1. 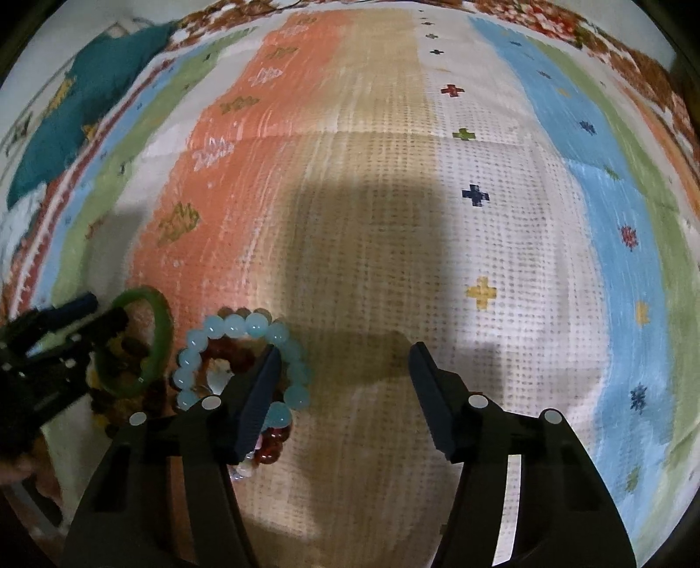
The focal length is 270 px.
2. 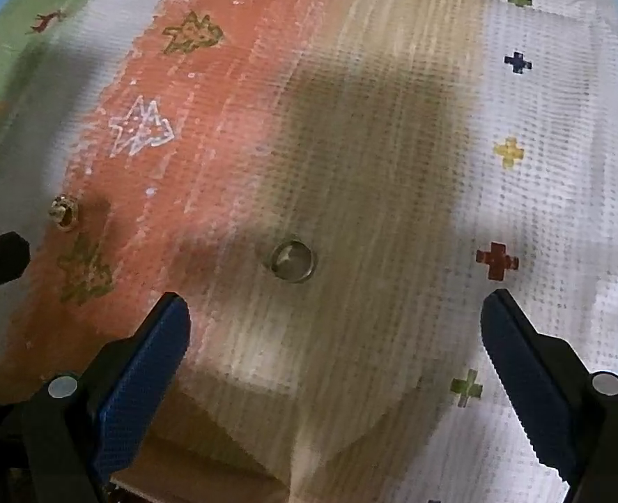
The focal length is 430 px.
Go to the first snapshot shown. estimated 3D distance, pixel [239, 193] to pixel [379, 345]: 126 millimeters.
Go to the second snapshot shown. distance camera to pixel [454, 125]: 198 millimeters.
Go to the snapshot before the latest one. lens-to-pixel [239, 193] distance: 156 millimeters.
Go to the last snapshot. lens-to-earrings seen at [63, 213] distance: 208 millimeters.
